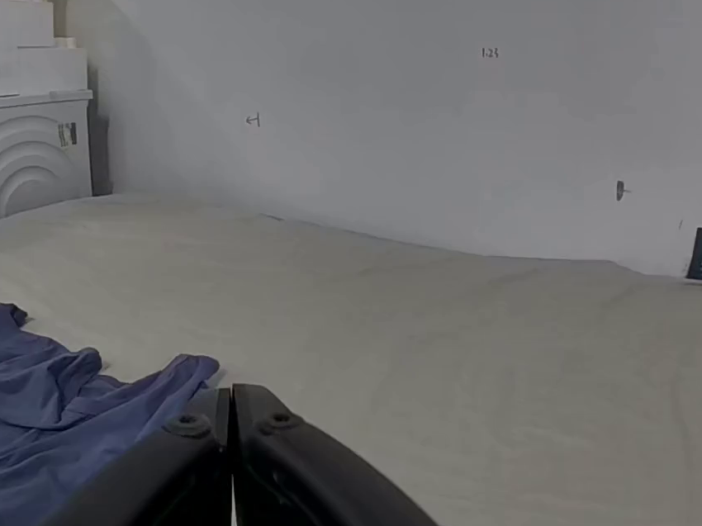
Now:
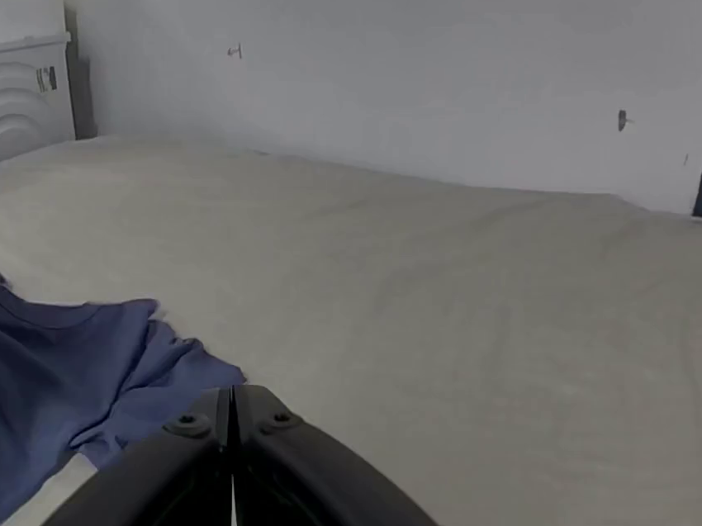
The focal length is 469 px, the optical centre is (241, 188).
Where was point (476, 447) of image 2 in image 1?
[485, 490]
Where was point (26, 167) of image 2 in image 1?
[47, 219]
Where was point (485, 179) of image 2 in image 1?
[489, 247]
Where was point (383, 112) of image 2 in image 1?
[393, 182]
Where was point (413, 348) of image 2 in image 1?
[426, 404]
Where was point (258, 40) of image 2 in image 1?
[275, 109]
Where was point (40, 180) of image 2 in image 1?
[62, 234]
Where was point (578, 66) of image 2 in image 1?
[579, 139]
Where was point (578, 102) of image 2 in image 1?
[578, 173]
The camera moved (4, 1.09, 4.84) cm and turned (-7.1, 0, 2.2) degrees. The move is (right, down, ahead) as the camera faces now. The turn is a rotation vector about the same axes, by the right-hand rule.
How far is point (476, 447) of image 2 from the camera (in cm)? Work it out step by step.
In image 1: (485, 490)
Lens distortion: too large to triangulate
Depth ≈ 32.9 cm
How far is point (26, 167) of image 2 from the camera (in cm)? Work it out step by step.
In image 1: (47, 219)
Lens distortion: too large to triangulate
Depth ≈ 113.4 cm
